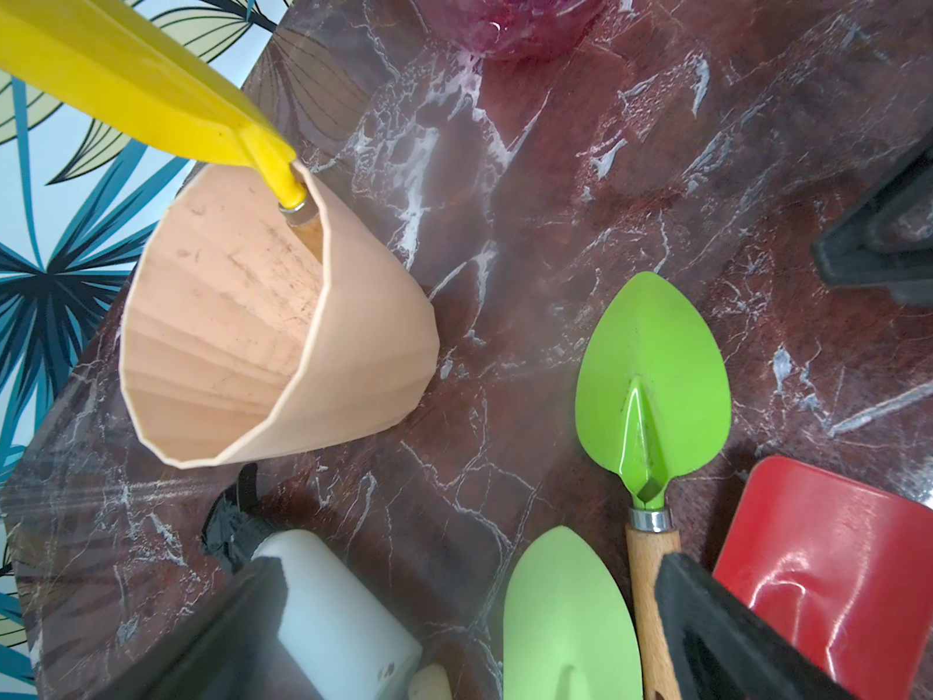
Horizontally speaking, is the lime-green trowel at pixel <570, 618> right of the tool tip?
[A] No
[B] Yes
B

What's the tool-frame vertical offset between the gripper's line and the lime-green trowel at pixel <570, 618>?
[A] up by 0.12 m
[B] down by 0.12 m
B

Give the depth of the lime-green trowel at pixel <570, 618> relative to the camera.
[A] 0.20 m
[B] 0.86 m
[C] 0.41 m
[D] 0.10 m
A

